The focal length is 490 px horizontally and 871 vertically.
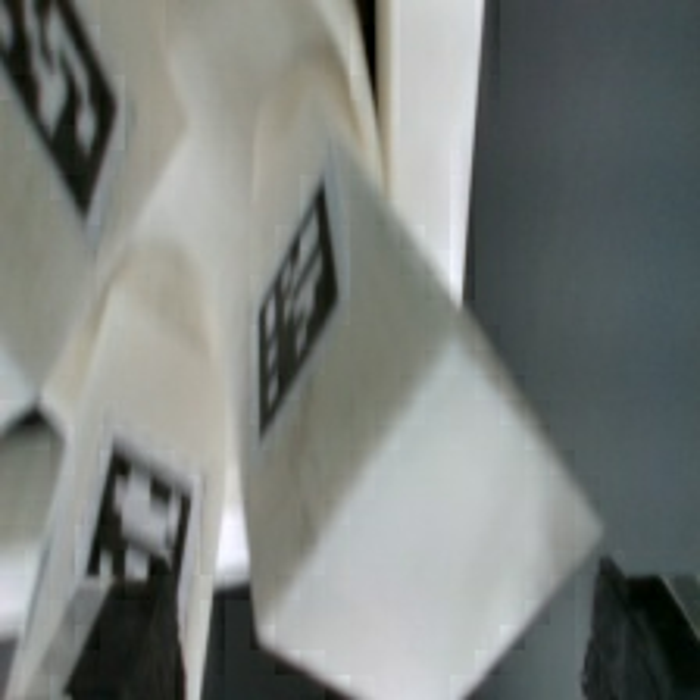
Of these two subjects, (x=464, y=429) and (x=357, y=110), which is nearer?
(x=464, y=429)

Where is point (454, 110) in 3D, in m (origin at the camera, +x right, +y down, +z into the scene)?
(0.024, -0.031, 0.118)

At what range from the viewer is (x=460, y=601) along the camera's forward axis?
0.07 meters

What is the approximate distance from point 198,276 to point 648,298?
165 millimetres

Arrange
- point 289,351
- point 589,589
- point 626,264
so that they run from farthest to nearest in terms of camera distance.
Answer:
1. point 589,589
2. point 626,264
3. point 289,351

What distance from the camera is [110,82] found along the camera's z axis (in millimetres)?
87

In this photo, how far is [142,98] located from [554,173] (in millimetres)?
126

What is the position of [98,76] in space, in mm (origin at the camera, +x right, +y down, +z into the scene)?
(-43, -26, 84)

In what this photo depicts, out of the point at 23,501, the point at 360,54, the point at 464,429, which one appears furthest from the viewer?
the point at 23,501

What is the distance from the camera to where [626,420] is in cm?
21.7

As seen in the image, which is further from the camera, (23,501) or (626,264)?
(626,264)

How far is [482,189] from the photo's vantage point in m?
0.16

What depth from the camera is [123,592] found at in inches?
2.96

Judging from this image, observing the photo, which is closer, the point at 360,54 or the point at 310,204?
the point at 310,204

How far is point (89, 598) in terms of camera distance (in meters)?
0.07

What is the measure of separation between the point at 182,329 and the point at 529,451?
104mm

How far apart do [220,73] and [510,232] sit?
3.93 inches

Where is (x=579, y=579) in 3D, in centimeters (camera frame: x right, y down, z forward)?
(12.3, 7.3, 27.2)

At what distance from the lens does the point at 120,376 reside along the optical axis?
0.12 meters

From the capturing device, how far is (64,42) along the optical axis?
0.08m

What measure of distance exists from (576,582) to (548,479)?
23.5 cm

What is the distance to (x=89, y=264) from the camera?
7.3 cm
